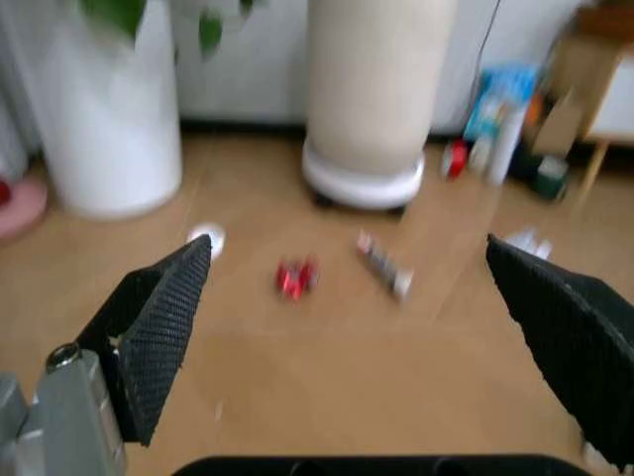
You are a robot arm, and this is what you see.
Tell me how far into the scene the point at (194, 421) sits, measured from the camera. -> Roughly 0.517 m from the viewpoint.
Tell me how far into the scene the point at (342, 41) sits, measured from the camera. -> Roughly 0.771 m from the viewpoint.
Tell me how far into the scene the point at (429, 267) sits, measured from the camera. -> Roughly 0.844 m from the viewpoint.
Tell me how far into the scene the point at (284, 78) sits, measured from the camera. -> Roughly 1.266 m from the viewpoint.
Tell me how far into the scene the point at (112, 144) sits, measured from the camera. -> Roughly 0.797 m from the viewpoint.
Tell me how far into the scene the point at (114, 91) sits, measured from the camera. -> Roughly 0.755 m from the viewpoint.
